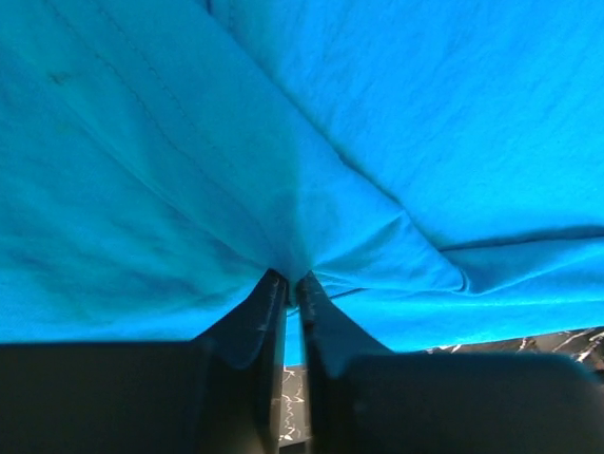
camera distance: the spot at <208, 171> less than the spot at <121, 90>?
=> no
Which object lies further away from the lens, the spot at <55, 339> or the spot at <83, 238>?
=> the spot at <55, 339>
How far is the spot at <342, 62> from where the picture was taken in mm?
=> 101 mm
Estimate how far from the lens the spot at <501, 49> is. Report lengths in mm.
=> 108 mm
